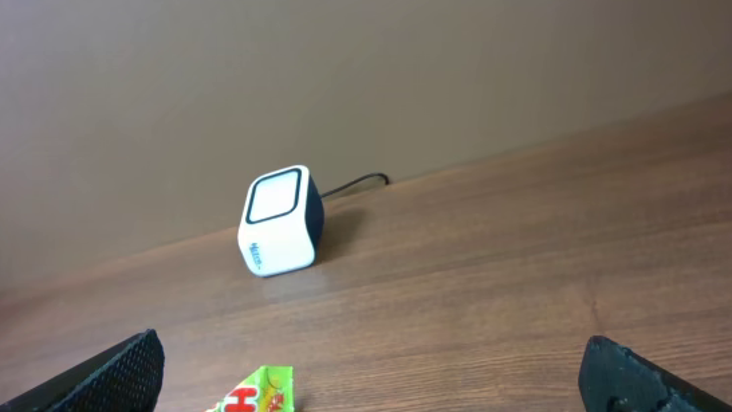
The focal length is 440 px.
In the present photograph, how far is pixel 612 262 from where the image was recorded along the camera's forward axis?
352 millimetres

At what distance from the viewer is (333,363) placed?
36.8cm

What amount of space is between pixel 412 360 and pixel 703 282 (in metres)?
0.217

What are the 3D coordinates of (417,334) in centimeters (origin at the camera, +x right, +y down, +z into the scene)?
(4.3, 10.6, 36.1)

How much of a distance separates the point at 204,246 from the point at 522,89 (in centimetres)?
52.3

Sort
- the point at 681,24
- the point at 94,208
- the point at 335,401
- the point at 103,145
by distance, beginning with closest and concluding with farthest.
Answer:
the point at 335,401 < the point at 681,24 < the point at 103,145 < the point at 94,208

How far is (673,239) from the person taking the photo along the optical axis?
349 mm

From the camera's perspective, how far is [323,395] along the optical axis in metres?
0.340

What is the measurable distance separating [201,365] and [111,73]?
0.440 m

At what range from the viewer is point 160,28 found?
22.68 inches

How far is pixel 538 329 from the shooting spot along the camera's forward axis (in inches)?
12.63

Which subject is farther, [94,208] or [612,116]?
[94,208]

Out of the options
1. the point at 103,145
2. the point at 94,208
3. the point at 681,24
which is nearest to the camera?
the point at 681,24

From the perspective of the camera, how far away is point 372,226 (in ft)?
1.812

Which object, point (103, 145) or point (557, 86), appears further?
point (103, 145)

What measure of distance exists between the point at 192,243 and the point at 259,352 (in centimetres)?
36.5

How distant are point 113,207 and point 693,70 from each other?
34.28 inches

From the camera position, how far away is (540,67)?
1.782ft

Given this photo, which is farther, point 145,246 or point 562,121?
point 145,246

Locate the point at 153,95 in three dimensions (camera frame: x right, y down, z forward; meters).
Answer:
(-0.306, -0.159, 0.624)

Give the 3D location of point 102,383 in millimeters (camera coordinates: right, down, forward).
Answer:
(-45, 30, 75)

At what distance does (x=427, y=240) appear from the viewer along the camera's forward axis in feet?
1.575

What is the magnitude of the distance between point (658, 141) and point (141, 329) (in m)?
0.648
